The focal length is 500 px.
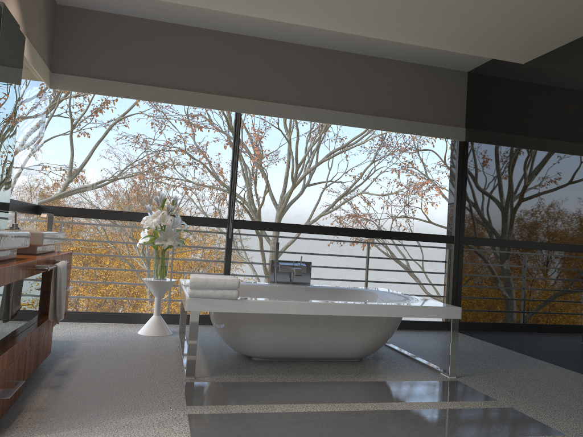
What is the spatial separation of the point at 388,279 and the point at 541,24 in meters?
4.16

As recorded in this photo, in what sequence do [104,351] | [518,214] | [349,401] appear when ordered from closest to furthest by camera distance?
[349,401] → [104,351] → [518,214]

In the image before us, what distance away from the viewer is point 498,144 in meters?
5.24

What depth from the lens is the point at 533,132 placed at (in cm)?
475

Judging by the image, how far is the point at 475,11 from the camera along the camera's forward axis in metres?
3.94

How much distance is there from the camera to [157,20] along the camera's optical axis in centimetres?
501

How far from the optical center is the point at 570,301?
417 cm

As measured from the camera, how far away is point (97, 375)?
3094 millimetres

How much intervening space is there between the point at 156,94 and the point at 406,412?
3721mm

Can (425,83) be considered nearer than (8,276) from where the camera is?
No

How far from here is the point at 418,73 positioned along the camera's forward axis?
572cm

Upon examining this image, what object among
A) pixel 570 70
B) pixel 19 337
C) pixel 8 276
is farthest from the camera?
pixel 570 70

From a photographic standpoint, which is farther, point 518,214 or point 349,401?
point 518,214

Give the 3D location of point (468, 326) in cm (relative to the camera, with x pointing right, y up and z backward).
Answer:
(192, -124, -550)

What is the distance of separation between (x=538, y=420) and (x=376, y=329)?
1233mm

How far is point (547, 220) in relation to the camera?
4.48 m

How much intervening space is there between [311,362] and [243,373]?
2.10ft

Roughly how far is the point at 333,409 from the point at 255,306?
0.84 meters

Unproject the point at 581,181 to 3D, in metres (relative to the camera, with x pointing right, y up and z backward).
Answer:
(2.39, 0.26, -4.15)

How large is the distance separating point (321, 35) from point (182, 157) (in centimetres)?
274

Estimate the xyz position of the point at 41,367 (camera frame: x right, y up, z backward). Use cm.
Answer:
(-158, -98, -319)

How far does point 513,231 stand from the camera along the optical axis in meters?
4.90

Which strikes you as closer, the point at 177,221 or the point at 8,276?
the point at 8,276
